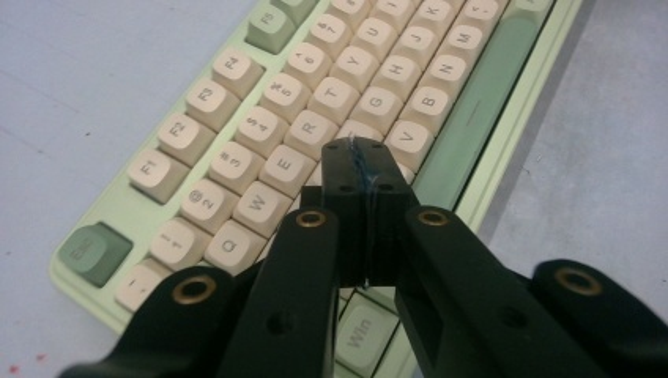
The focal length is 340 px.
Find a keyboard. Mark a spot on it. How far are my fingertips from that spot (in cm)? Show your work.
Where the fingertips would meet: at (349, 174), depth ≈ 10.8 cm
Keyboard: at (260, 118), depth ≈ 14.1 cm
Forward = object depth - fingertip depth = 14.1 - 10.8 = 3.3 cm
Right of the fingertips ≈ -3.5 cm
Down from the fingertips ≈ -2.5 cm
Total distance = sqrt(forward^2 + right^2 + down^2) = sqrt(3.3^2 + (-3.5)^2 + (-2.5)^2) = 5.4 cm
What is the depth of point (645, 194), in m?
0.145
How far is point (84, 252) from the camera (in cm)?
12.5
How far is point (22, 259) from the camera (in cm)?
17.0
